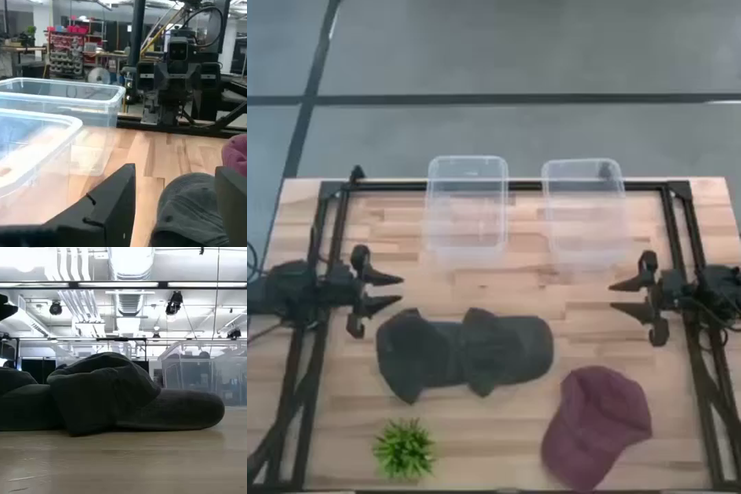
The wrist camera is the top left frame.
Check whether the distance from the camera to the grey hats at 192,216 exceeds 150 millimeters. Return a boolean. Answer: True
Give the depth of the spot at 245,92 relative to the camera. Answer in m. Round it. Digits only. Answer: 1.12
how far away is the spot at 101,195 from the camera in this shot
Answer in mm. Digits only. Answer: 75
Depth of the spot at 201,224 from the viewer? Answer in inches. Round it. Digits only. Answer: 12
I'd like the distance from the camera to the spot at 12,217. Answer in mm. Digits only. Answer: 233
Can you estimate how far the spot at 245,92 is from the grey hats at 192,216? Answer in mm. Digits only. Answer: 974
